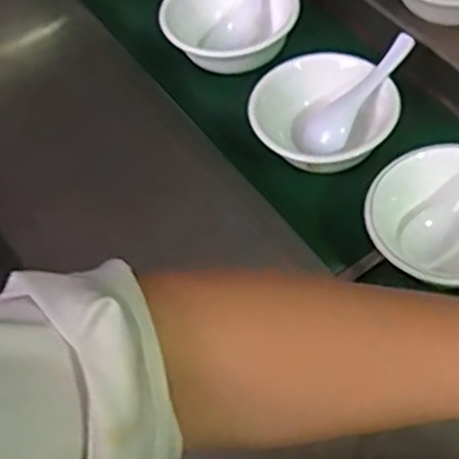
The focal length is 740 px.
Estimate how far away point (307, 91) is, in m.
0.55
